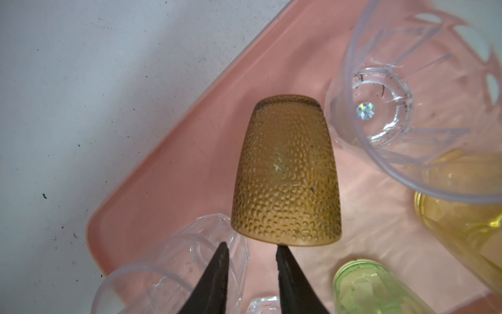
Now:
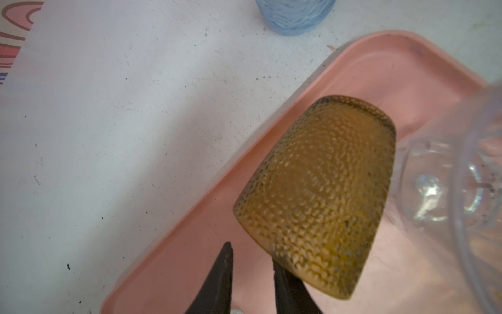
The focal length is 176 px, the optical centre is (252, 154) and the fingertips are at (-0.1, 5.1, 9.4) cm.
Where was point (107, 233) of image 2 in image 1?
[85, 160]
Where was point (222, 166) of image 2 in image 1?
[206, 87]
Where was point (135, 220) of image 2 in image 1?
[116, 145]
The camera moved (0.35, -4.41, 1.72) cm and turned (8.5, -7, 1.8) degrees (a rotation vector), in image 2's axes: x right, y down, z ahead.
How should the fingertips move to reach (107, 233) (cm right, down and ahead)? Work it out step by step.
Match in image 1: (85, 160)
Lens distortion: small, but non-square pixels can throw off triangulation
Depth by eye ≈ 21.4 cm
Right of the camera ≈ -17.7 cm
Down from the camera ≈ 9.0 cm
Offset = (right, down, depth) − fingertips = (-17.7, 9.0, 21.4) − (-0.1, 5.1, 9.4) = (-17.6, 3.9, 12.0) cm
Between the fingers? no
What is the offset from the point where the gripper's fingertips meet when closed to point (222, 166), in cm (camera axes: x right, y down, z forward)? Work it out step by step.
Match in image 1: (206, 87)
Lens distortion: small, but non-square pixels can throw off triangulation
Depth by eye ≈ 16.8 cm
Right of the camera = (x − centre x) × depth / focal length = (222 − 252) × 16.8 / 176 = -2.9 cm
Down from the camera = (y − centre y) × depth / focal length = (166 − 154) × 16.8 / 176 = 1.1 cm
Offset = (right, down, depth) − fingertips = (-2.9, 1.1, 16.8) − (-0.1, 5.1, 9.4) = (-2.8, -4.0, 7.4) cm
Between the fingers? no
